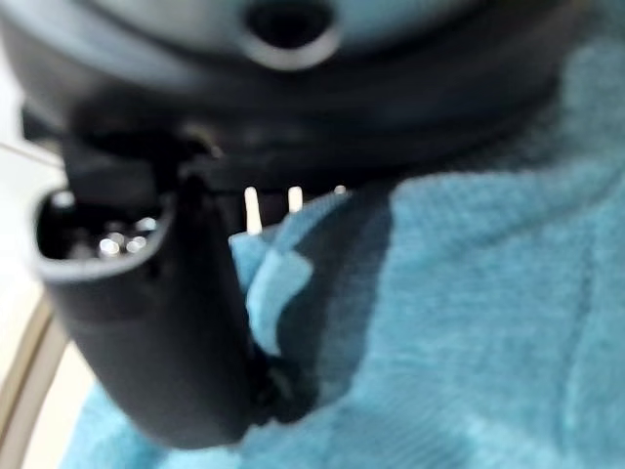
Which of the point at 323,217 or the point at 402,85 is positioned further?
the point at 323,217

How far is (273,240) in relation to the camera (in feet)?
0.289

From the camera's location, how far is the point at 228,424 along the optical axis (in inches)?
2.79

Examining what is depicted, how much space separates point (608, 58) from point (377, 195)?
5.0 centimetres

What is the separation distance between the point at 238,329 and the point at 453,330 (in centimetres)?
4.7

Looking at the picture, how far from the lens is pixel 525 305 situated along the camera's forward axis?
5.8 cm

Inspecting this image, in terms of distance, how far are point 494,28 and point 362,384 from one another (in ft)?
0.238

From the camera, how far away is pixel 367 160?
2.49 inches

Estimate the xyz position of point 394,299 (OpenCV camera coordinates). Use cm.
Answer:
(1.9, 1.3, 6.9)

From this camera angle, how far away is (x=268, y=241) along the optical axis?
88 millimetres

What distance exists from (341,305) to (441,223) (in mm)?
30

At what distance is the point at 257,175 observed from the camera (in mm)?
65

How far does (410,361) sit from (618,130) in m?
0.062

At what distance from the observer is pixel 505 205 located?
0.060 metres

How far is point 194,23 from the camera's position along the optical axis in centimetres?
4.1

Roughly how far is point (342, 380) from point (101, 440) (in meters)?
0.083

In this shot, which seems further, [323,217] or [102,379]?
[323,217]

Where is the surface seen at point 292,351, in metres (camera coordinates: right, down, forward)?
(-0.005, 0.029, 0.079)

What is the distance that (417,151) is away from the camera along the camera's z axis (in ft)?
0.204

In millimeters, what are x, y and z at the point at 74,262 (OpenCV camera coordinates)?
(-40, 3, 50)

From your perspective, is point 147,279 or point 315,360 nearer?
point 147,279
